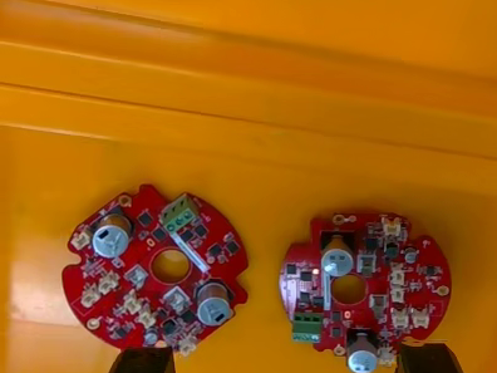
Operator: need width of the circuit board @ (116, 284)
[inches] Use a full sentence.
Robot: To fit around the circuit board @ (116, 284), the fingers should spread 3.6 inches.
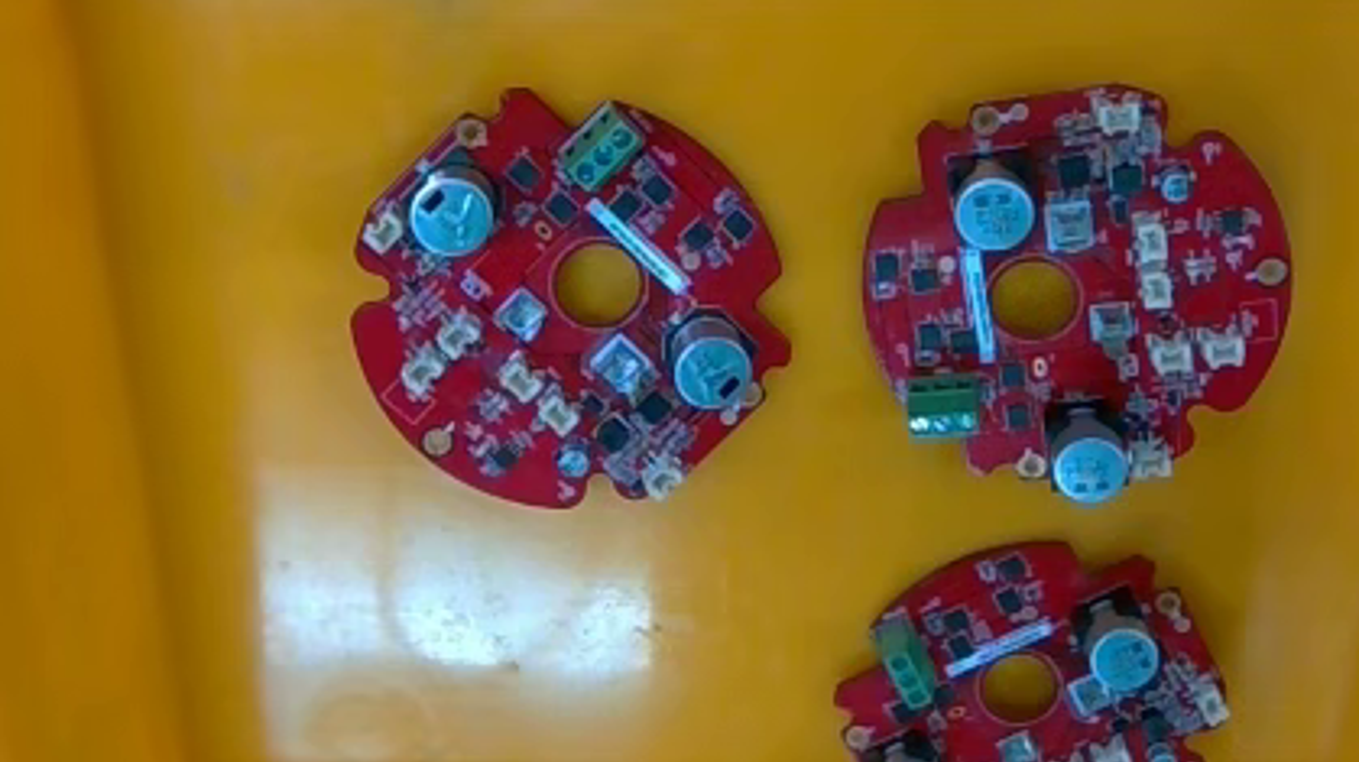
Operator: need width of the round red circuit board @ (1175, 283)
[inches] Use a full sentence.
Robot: To fit around the round red circuit board @ (1175, 283), the fingers should spread 3.4 inches.
